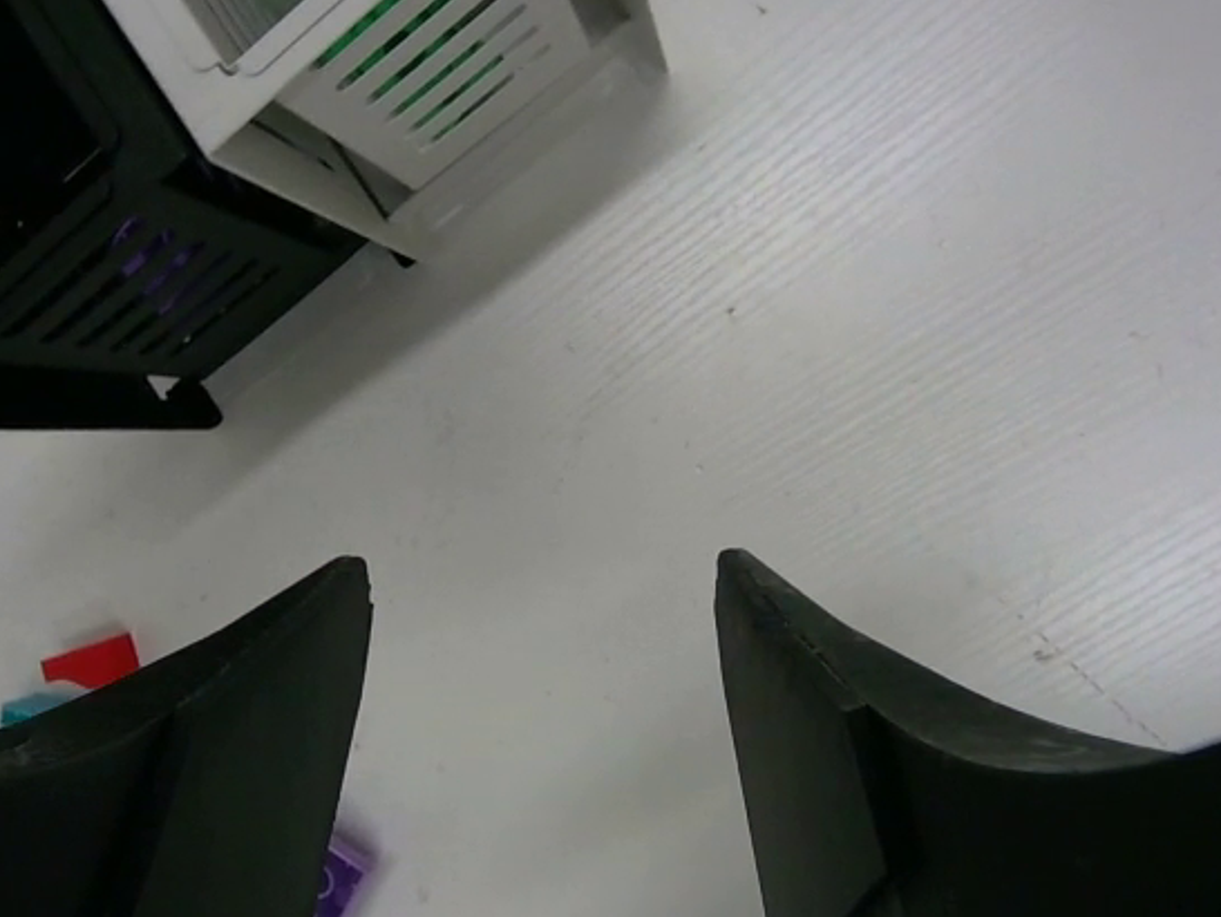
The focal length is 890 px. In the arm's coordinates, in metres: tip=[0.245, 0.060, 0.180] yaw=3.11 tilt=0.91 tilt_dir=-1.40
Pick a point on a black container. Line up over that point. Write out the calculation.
Black container: at (54, 256)
Spot straight below the gripper: (680, 519)
Error right in the picture ≈ -0.124 m
Error up in the picture ≈ 0.068 m
Picture right, in the arm's axes = (cos(yaw), sin(yaw)) = (cos(3.11), sin(3.11)) = (-1.000, 0.032)
Picture up, in the arm's axes = (-sin(yaw), cos(yaw)) = (-0.032, -1.000)
Move = error right * picture right + error up * picture up = -0.124 * (-1.000, 0.032) + 0.068 * (-0.032, -1.000) = (0.122, -0.072) m
New position = tip + move = (0.245, 0.060) + (0.122, -0.072) = (0.367, -0.012) m
Distance to move = sqrt(0.122^2 + (-0.072)^2) = 0.142 m
Lined up before moving (within 0.02 m)? 0.142 >= 0.02, so no
